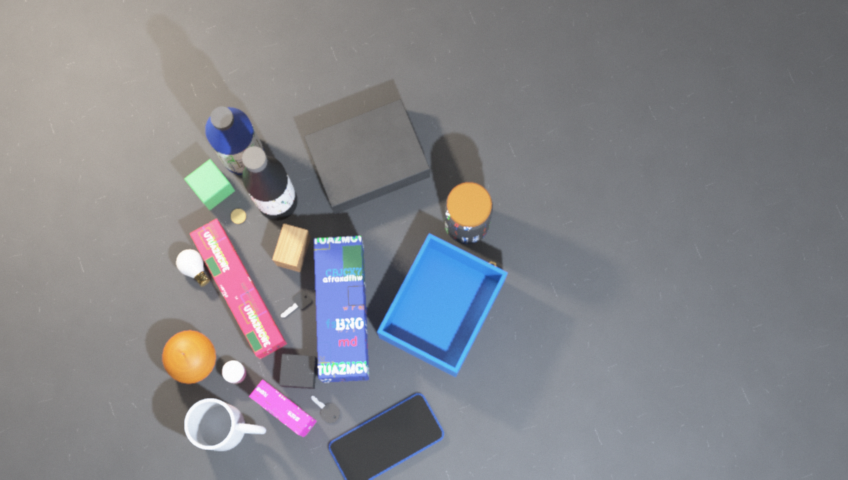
The scene depth at the bottle near (x=268, y=184) is 5.1 feet.
From the image, the width of the box near (x=367, y=156) is estimated at 0.5 feet.
